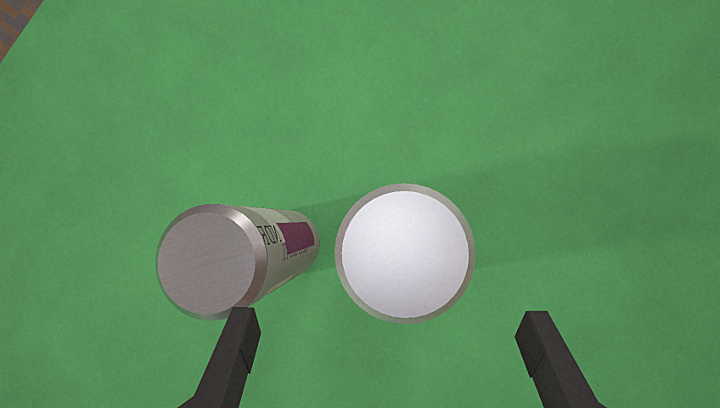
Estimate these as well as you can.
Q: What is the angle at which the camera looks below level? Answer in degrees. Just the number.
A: 85
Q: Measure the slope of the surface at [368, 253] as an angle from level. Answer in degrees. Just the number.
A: 0
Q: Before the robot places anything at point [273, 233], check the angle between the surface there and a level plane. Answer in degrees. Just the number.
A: 90
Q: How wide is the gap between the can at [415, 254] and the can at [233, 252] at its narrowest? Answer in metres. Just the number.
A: 0.029
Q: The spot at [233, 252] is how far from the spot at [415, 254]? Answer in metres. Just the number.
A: 0.082
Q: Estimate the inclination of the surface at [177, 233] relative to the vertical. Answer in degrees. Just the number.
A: 90
